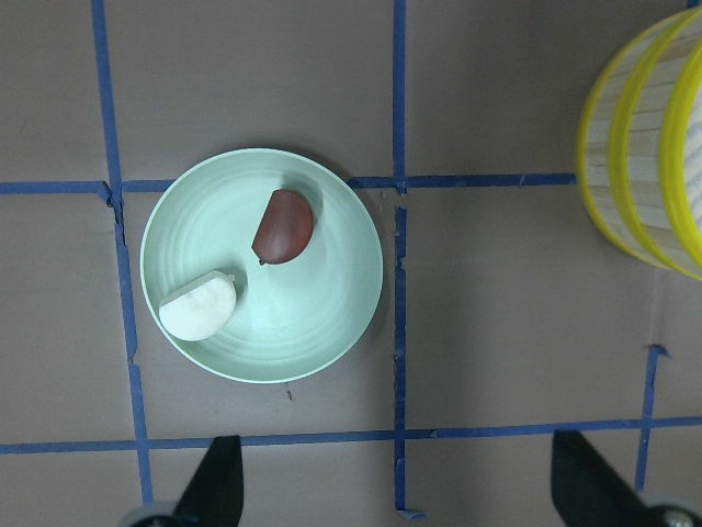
- How far does the hand need to go straight ahead to be even with the pale green plate at (305, 307)?
- 30 centimetres or so.
- Looking at the image, how far left or right of the fingertips is the pale green plate at (305, 307)?
- Roughly 6 centimetres left.
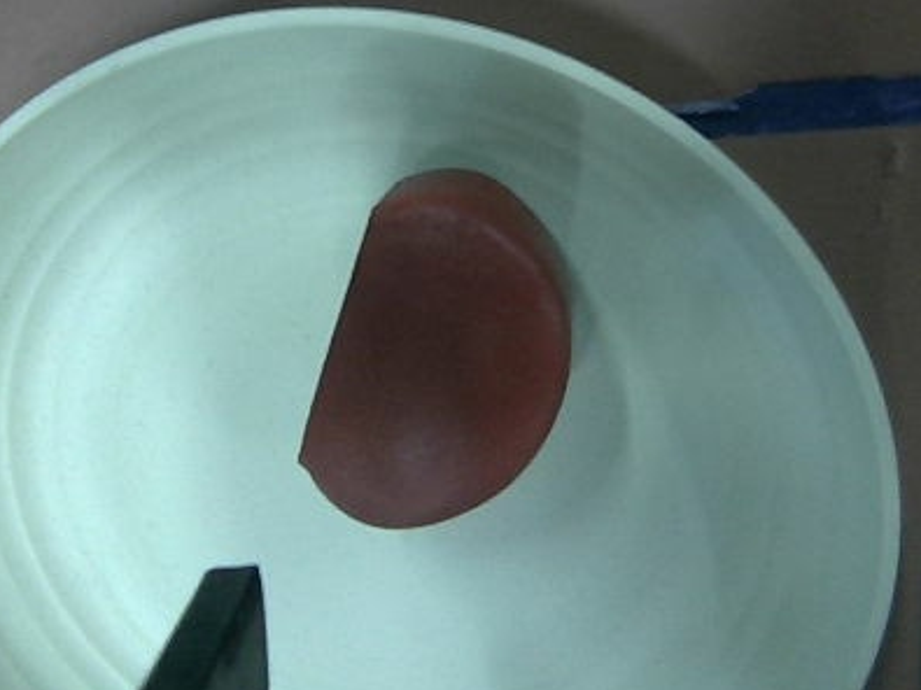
- How far does the hand need to go straight ahead to be even with the plate at (110, 304)?
- 6 centimetres or so.
- Looking at the image, how far left or right of the fingertips is the plate at (110, 304)?
- Roughly 9 centimetres left.
